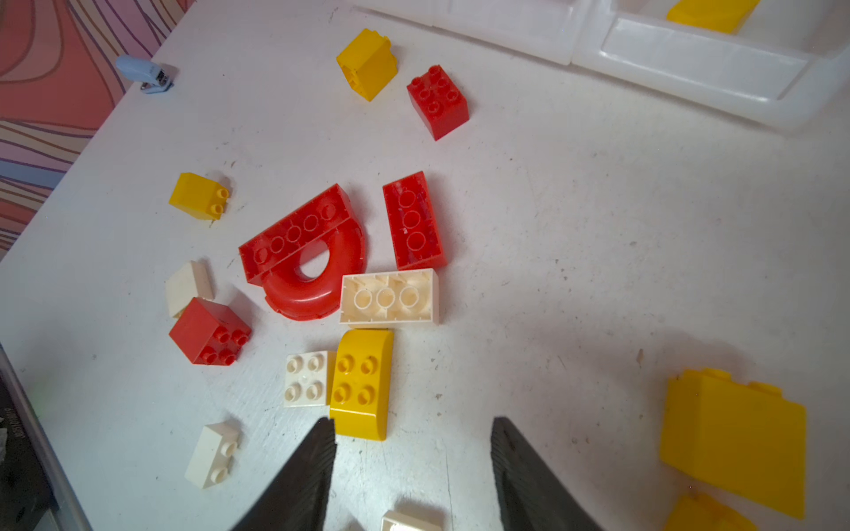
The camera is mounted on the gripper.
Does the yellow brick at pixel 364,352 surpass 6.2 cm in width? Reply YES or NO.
NO
